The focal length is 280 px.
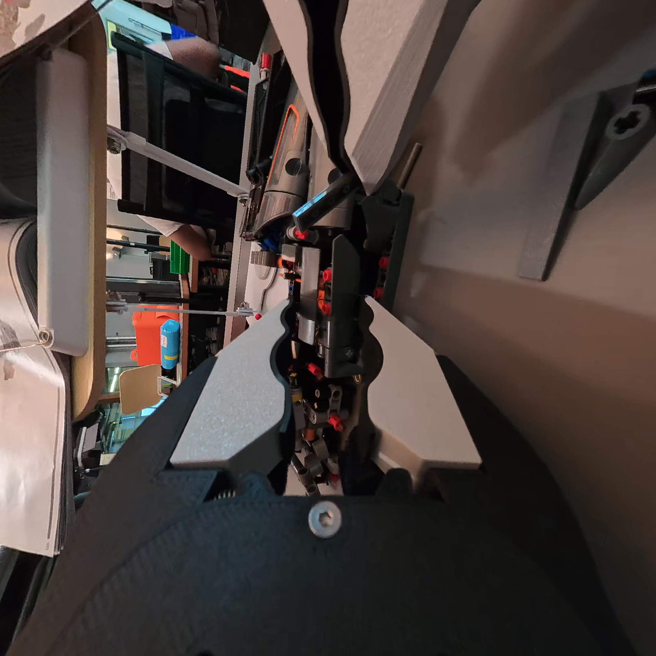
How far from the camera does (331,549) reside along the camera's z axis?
0.149 ft

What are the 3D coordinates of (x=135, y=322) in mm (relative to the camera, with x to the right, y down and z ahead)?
(-1326, -39, 1900)

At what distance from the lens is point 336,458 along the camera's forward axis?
0.185 metres

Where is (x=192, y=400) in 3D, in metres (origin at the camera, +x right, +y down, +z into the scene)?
(-0.038, 0.020, 0.077)

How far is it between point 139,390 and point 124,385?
4.15 inches

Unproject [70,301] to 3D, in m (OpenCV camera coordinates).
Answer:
(-0.185, -0.019, 0.198)

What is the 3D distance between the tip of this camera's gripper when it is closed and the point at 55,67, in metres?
0.243

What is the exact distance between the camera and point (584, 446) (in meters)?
0.080

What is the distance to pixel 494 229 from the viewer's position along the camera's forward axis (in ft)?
0.337

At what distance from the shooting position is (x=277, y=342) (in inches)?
3.91

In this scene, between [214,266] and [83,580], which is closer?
[83,580]

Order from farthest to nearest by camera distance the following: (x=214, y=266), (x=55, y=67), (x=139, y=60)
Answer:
1. (x=214, y=266)
2. (x=139, y=60)
3. (x=55, y=67)

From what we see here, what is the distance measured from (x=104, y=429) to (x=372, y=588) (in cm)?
543.8

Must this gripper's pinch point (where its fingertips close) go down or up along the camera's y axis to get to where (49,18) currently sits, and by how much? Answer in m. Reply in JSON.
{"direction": "up", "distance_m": 0.193}

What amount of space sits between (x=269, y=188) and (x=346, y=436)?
153 mm

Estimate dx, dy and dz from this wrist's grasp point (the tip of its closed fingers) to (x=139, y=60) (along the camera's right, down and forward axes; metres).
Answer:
(-0.506, -0.704, 0.589)

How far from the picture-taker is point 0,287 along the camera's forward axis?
7.62 inches

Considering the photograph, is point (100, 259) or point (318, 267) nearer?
point (318, 267)

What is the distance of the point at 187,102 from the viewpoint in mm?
846

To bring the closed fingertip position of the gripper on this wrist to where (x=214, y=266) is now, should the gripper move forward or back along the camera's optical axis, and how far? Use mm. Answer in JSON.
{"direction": "forward", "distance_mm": 1688}

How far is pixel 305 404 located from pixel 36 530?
0.235 m

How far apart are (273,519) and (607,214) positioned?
11.2 centimetres

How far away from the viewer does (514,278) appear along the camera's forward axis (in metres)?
0.097

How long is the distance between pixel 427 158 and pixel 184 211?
3.457ft

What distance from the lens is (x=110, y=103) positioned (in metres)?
0.833

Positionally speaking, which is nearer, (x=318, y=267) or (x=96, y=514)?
(x=96, y=514)

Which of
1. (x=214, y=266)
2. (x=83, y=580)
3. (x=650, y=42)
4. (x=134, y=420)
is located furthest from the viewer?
(x=134, y=420)
